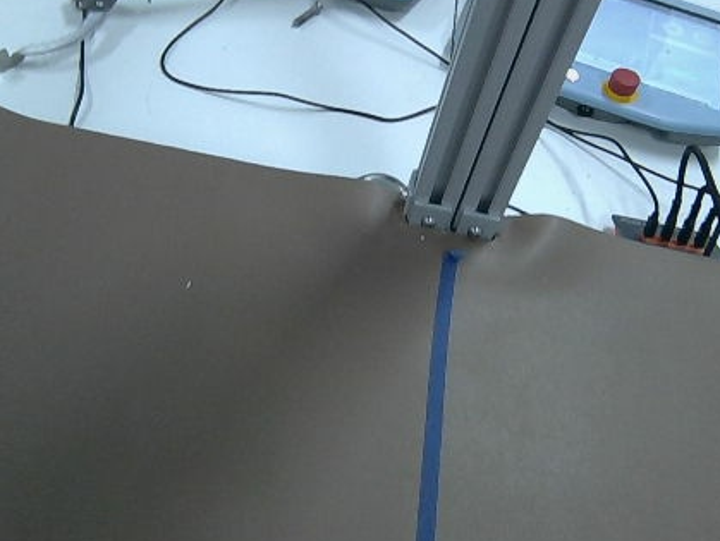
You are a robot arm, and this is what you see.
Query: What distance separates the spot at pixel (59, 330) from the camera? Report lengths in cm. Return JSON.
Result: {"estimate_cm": 46.0}
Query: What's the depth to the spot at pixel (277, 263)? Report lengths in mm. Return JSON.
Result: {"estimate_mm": 511}
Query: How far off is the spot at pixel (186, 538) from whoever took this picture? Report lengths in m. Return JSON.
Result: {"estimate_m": 0.404}
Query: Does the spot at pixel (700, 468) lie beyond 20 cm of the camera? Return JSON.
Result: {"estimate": true}
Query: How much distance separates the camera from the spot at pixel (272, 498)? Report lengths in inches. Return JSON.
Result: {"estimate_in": 16.6}
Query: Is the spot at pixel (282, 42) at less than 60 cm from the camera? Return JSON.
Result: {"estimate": false}
